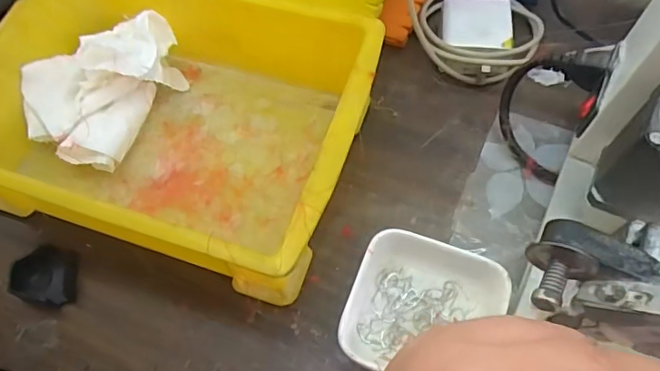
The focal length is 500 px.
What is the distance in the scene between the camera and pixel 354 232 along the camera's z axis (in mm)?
332

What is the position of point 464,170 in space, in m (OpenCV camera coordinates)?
(0.092, -0.010, 0.355)

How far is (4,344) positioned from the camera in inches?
11.60

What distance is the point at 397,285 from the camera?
30.9 centimetres

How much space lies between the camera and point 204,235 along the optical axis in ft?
0.837

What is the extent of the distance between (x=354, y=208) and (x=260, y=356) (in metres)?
0.115

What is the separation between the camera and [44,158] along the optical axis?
358 millimetres

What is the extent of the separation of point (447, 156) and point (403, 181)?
37 millimetres

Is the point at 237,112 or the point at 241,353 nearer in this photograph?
the point at 241,353

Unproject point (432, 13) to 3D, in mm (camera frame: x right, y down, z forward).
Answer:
(79, -133, 405)

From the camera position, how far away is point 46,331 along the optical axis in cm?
30.6

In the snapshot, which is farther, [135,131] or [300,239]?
[135,131]

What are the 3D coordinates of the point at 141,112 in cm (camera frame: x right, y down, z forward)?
(-13.8, -5.4, 36.4)

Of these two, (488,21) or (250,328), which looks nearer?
(250,328)

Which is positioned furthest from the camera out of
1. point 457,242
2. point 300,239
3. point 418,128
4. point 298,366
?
point 418,128

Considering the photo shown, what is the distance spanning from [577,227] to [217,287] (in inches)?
8.20

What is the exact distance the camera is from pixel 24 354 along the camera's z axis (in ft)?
0.970

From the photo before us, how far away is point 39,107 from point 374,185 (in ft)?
0.794

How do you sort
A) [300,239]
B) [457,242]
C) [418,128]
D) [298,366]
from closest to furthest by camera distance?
[300,239], [298,366], [457,242], [418,128]

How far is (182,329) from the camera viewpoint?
0.301 meters

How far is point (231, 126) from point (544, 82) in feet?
0.764

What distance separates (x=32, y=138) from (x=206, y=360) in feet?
0.668

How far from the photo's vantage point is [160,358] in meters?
0.296
